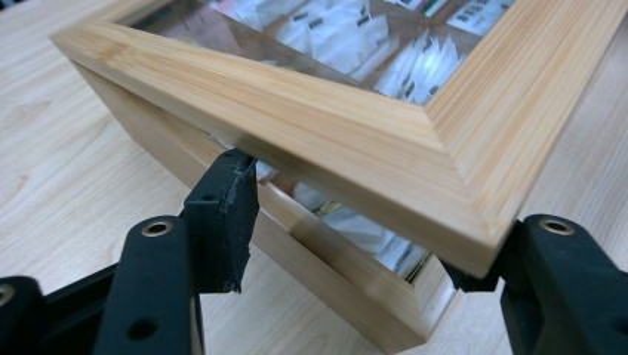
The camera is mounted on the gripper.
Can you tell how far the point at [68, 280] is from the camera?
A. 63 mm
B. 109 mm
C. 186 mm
C.

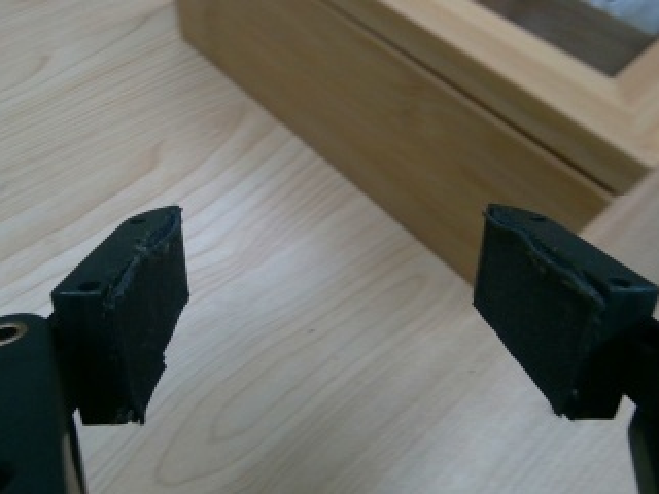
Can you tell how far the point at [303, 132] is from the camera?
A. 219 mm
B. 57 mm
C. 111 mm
A.

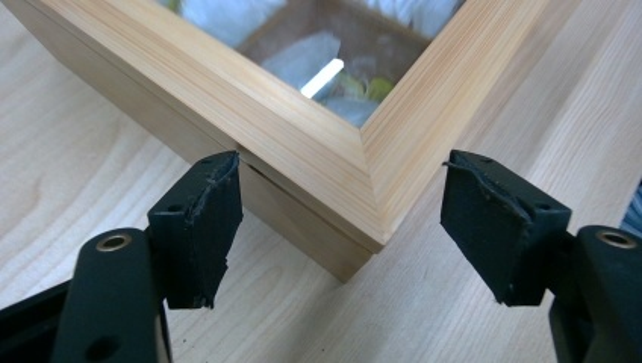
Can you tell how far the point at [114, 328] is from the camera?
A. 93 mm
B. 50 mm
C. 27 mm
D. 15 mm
B.

